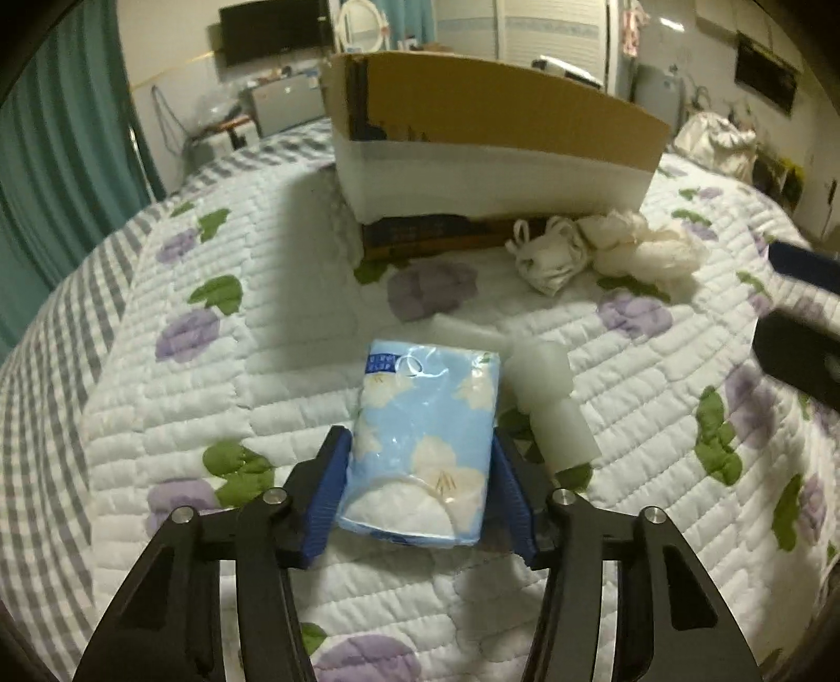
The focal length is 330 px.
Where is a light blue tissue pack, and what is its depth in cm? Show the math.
Position in the image: (424, 441)
Edge pixels: (353, 434), (491, 453)
Size in pixels = √((491 − 353)² + (453 − 434)²) = 139 px
True size ≈ 4.7 cm
Distance from the camera = focal length × true size ÷ size in pixels = 330 × 4.7 ÷ 139 = 11.2 cm
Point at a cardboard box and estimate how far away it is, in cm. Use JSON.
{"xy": [489, 152], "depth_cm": 12.9}
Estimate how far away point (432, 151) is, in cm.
12.4
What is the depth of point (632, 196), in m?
0.171
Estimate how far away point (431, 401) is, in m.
0.110
